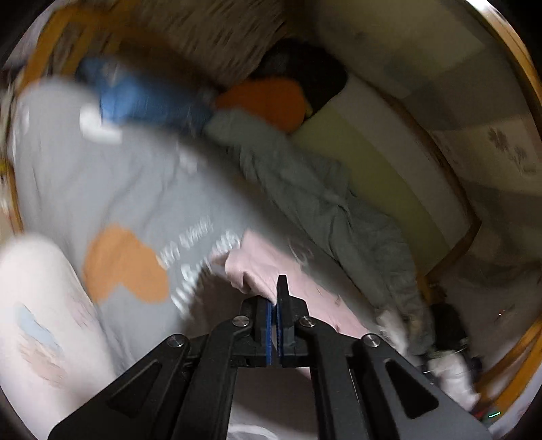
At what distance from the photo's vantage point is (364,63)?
0.748 metres

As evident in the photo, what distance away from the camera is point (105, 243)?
20.1cm

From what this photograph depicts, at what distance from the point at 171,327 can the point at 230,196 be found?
1.285ft

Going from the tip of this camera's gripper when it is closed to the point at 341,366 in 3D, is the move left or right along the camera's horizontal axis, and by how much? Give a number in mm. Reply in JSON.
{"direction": "right", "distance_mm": 23}

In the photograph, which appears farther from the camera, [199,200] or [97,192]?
[199,200]

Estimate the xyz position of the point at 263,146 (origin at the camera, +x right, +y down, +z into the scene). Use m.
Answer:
(-0.028, -0.323, 0.803)

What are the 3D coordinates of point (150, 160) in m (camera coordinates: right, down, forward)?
(-0.250, -0.139, 0.372)

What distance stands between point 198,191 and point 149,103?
1.004ft

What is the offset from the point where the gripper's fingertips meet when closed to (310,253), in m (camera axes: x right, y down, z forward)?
(0.138, 0.055, 0.558)

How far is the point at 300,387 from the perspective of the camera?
0.812ft

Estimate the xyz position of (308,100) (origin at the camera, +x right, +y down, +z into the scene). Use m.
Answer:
(0.233, -0.753, 1.067)

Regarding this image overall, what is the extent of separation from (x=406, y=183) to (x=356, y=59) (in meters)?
0.842

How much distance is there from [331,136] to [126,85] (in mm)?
1129

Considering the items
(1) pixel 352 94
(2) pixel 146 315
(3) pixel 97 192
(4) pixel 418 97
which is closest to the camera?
(2) pixel 146 315

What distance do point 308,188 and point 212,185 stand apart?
47.0 centimetres

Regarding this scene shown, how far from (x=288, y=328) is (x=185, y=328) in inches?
7.50

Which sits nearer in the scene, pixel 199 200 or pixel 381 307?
pixel 199 200

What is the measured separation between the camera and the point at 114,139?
0.315m

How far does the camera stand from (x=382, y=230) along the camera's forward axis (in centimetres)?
101.9

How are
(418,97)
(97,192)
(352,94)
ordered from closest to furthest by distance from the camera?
(97,192) < (418,97) < (352,94)

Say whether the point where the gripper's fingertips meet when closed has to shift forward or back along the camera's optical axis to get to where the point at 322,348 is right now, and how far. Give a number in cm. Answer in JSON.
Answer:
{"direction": "back", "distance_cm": 6.9}

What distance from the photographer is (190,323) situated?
0.725ft

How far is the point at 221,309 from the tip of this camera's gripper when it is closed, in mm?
170

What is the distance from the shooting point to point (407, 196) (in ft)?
3.840

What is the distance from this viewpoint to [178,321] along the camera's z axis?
0.697 feet

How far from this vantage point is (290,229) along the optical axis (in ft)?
2.336
